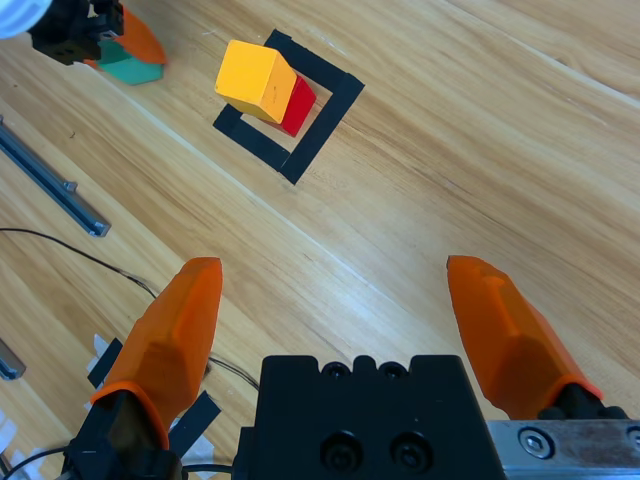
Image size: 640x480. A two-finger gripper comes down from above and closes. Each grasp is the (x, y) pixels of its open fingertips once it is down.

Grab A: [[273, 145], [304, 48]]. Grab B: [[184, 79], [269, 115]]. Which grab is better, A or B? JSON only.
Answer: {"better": "A", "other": "finger_hits_object"}

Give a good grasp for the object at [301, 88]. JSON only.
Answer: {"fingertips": [[230, 135], [272, 37]]}

